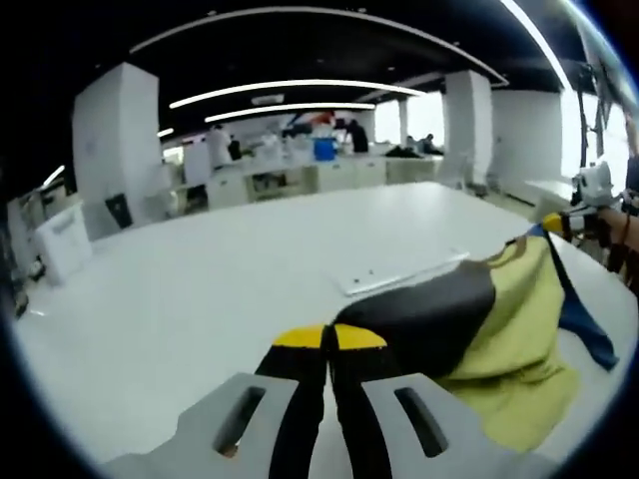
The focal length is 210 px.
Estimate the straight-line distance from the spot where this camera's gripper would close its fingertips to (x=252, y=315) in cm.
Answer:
19.1

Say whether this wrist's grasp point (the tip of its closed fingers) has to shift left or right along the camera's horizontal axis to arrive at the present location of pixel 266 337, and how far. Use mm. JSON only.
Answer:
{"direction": "left", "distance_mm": 74}

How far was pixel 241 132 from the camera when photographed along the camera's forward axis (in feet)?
16.62

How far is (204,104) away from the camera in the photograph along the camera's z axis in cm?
399.5

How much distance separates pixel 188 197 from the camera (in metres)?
3.24

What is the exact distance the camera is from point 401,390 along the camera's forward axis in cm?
5.1

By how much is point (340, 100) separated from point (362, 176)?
445.1 centimetres

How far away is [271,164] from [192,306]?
1.95m

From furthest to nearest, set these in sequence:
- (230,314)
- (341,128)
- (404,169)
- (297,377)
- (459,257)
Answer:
(341,128) → (404,169) → (459,257) → (230,314) → (297,377)

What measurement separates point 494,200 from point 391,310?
14.720ft

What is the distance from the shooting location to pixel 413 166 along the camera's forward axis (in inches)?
106.30

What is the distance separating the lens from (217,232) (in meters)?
0.56

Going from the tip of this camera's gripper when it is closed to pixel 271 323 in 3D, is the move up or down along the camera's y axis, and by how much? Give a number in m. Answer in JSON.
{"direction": "down", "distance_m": 0.068}

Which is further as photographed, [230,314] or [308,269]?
[308,269]

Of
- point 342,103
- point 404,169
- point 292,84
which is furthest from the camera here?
point 342,103

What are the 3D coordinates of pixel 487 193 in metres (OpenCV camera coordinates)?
(2.482, -0.646, 2.542)

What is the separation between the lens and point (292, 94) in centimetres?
494.8

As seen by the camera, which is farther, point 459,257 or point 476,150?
point 476,150

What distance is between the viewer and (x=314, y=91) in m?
5.00

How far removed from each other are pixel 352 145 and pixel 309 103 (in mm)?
2239

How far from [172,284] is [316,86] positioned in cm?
607.8

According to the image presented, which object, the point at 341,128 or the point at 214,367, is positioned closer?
the point at 214,367

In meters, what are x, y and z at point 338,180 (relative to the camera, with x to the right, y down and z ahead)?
(0.127, -0.574, 2.173)

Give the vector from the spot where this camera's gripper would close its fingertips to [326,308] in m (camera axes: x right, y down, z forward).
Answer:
(0.003, 0.052, 0.158)

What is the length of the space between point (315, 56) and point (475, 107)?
10.353ft

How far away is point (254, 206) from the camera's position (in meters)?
0.77

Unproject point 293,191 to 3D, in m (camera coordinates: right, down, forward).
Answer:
(-0.664, -0.863, 4.086)
